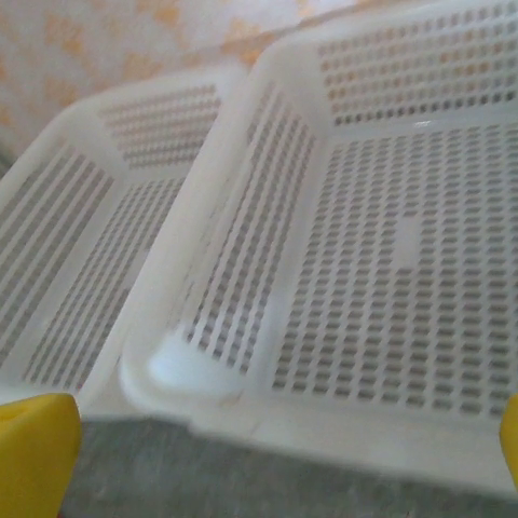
> What is the Euclidean distance from the gripper fingertips to the white basket at pixel (39, 272)?
0.44 m.
